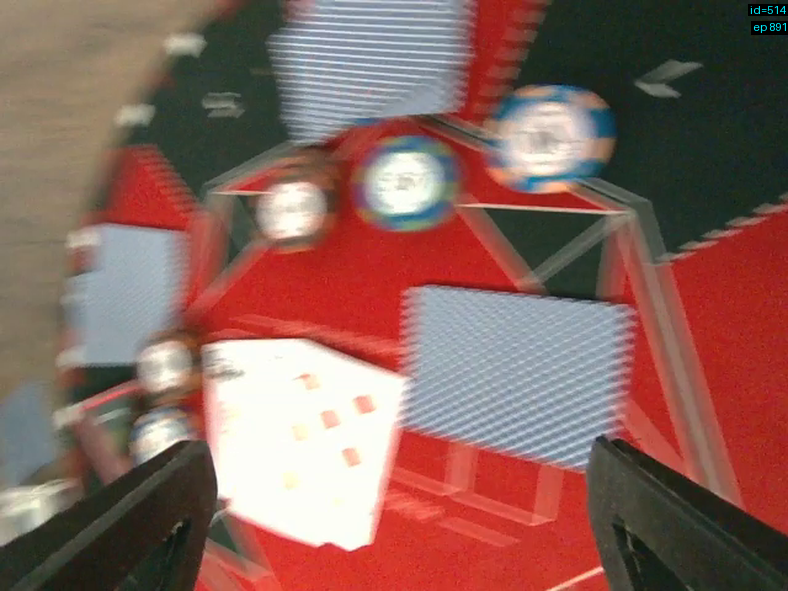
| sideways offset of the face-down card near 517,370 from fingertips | 47 millimetres to the right |
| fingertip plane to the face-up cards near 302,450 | 111 millimetres |
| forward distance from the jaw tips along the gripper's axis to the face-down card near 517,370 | 88 millimetres |
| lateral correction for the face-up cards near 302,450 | Left |
